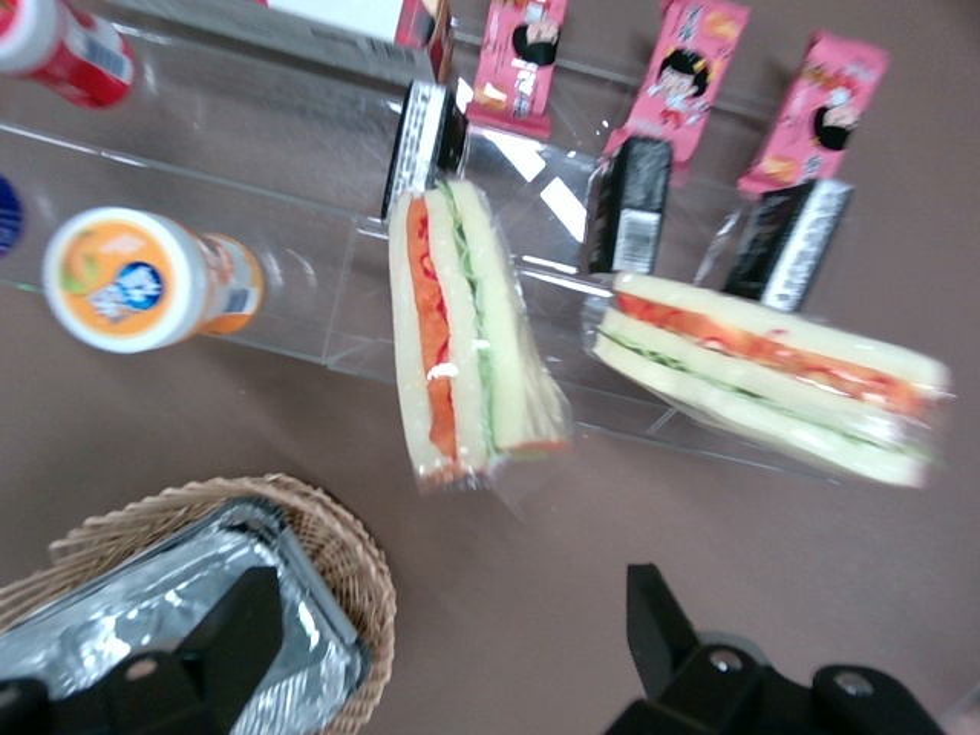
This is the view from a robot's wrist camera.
Operator: How far should the jaws open to grab the sandwich near (829, 397)?
Robot: It's about 2.2in across.
Operator: How far is the foil container near (150, 601) located from the sandwich near (829, 397)?
Robot: approx 17.5in
Operator: What is the longest dimension of the sandwich near (829, 397)?
Robot: close to 5.8in
Operator: From this vantage point, how far off is the foil container near (150, 601)?
Robot: Somewhere near 16.2in.
Operator: Camera-to-sandwich near (829, 397) range?
Robot: 8.9in or so.
